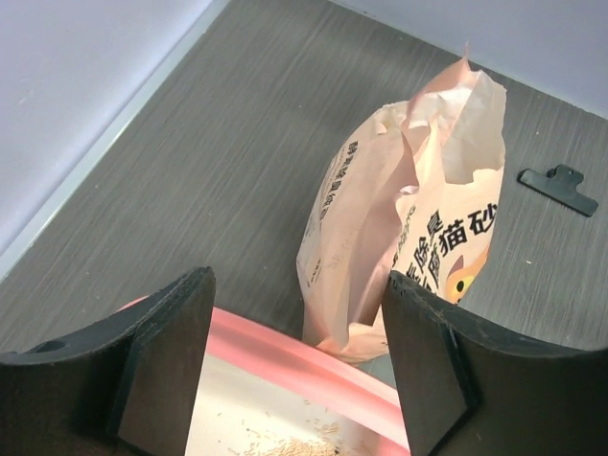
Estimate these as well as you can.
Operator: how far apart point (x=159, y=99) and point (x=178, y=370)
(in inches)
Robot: About 20.1 in.
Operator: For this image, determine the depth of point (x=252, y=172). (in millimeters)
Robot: Depth: 498 mm.
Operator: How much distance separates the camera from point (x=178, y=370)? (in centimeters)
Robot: It's about 10.6 cm away.
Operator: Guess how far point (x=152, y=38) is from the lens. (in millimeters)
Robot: Close to 535 mm.
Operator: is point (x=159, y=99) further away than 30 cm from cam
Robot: Yes
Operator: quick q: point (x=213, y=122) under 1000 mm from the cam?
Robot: Yes
